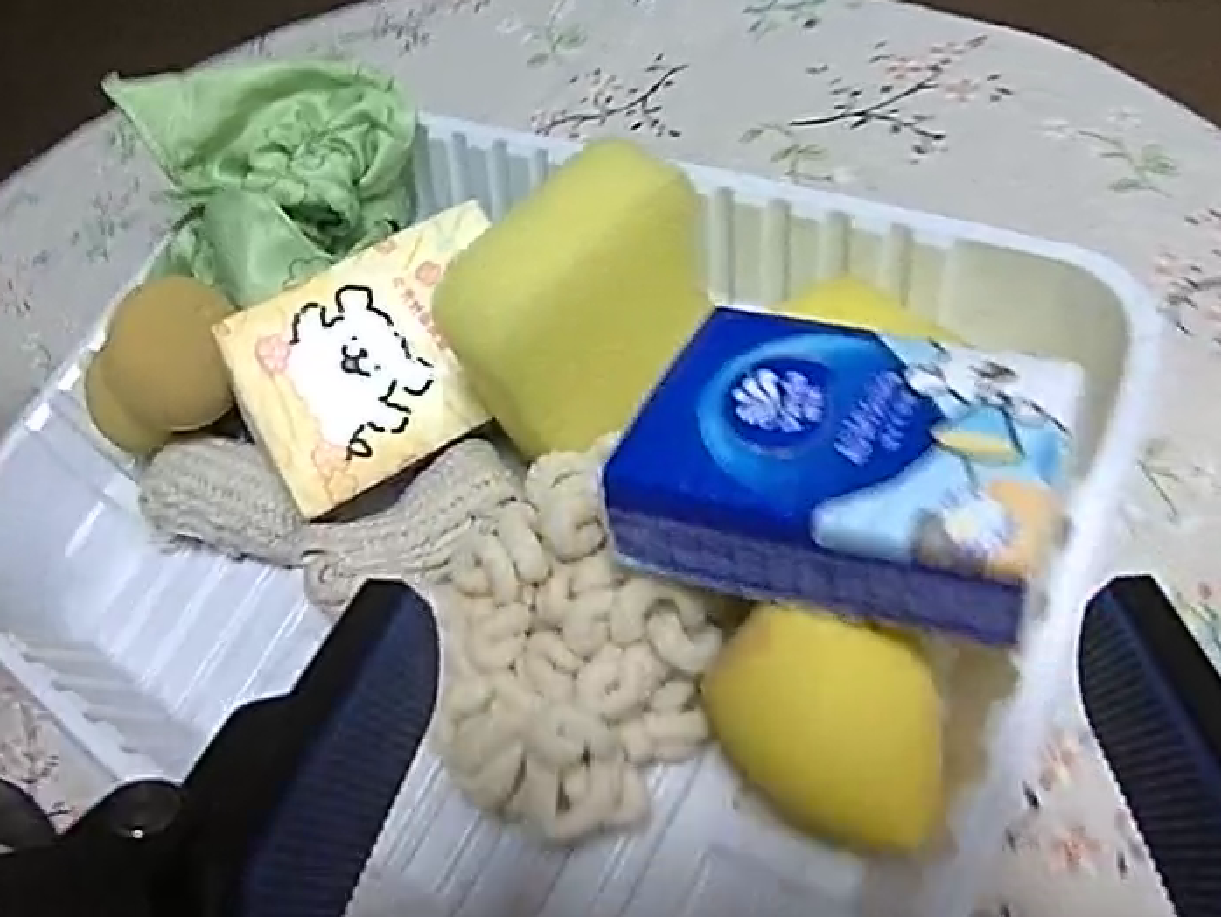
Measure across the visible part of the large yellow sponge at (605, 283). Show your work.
Physical span ≈ 5.9 cm
Opposite edges: (479, 396), (700, 198)
Span in the image = √((700 − 479)² + (396 − 198)²) = 297 px
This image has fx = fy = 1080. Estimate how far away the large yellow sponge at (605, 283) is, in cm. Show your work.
Depth = focal length × physical span ÷ span in the image = 1080 × 5.9 ÷ 297 = 21.5 cm
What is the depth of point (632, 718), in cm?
19.2
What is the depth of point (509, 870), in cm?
19.3
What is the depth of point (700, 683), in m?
0.20
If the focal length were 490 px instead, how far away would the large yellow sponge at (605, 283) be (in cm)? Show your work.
Depth = focal length × physical span ÷ span in the image = 490 × 5.9 ÷ 297 = 9.7 cm
